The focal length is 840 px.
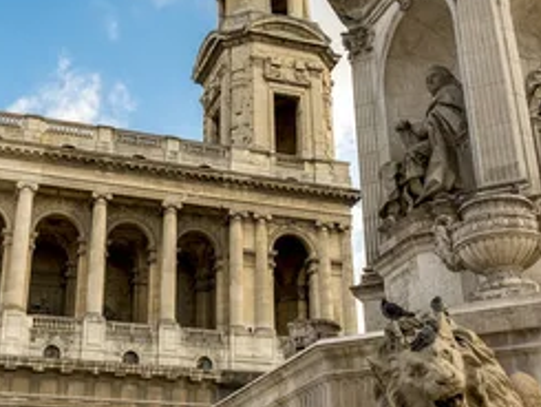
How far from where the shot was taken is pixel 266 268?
29.8 metres

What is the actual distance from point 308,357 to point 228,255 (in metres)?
24.0

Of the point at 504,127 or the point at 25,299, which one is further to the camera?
the point at 25,299

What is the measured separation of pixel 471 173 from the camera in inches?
297

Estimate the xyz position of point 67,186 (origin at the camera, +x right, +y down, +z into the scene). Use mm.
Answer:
(-6940, -573, 28464)

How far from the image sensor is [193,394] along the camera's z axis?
87.5 ft

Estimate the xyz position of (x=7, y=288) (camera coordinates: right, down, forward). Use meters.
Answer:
(-8.32, 2.68, 26.47)

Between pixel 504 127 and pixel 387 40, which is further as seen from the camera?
pixel 387 40

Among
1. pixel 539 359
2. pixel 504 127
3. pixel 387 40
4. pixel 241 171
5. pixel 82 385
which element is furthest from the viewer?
pixel 241 171

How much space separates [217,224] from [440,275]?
79.1ft

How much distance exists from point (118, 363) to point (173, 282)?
3.92m

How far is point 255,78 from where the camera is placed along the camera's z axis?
110 feet

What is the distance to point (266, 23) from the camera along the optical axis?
112 feet

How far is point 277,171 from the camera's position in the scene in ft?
104

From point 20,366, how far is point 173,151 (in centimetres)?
960

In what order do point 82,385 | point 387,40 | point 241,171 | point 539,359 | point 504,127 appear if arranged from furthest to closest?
1. point 241,171
2. point 82,385
3. point 387,40
4. point 504,127
5. point 539,359

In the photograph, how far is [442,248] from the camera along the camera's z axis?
20.8 feet

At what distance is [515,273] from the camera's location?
5903mm

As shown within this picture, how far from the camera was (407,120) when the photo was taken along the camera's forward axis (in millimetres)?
8355

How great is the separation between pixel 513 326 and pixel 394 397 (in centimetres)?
190

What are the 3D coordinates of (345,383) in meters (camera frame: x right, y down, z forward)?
(0.49, 1.18, 5.62)

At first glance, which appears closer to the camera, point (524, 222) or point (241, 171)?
point (524, 222)

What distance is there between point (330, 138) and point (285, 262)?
17.5 ft
